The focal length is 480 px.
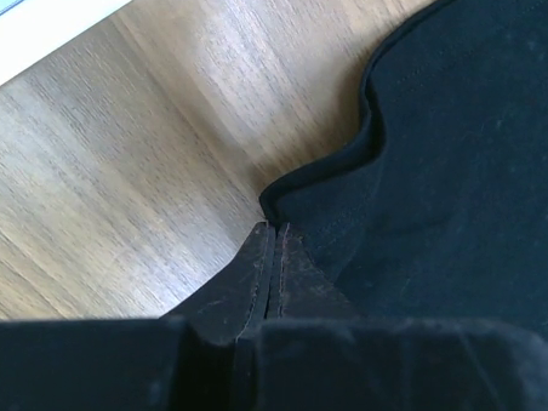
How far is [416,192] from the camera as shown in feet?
0.63

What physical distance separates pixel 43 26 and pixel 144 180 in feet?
0.20

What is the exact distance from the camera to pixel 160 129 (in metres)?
0.17

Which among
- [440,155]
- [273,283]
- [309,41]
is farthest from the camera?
[440,155]

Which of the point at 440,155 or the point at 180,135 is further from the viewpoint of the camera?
the point at 440,155

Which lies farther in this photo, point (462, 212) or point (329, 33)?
point (462, 212)

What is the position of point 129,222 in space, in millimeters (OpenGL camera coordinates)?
(-52, -6, -174)

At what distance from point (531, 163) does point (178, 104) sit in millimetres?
152

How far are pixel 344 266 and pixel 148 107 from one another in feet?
0.32

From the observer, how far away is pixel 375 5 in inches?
6.51

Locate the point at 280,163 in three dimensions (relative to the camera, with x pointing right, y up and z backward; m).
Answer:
(0.003, 0.016, -0.178)

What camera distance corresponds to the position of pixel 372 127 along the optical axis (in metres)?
0.18

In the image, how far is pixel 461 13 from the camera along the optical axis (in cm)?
17.1

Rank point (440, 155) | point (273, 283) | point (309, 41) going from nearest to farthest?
point (273, 283), point (309, 41), point (440, 155)

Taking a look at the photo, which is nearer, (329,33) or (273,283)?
(273,283)

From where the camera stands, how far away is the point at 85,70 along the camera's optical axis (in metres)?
0.15

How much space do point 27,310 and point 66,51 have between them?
0.09 m

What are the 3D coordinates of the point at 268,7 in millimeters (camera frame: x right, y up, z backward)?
(-2, 68, -159)

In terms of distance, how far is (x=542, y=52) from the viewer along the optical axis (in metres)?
0.18

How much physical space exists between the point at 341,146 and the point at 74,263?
107 mm

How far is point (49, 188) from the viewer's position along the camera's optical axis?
16.4 centimetres

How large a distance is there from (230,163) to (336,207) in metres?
0.04

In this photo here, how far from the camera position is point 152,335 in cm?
3.5
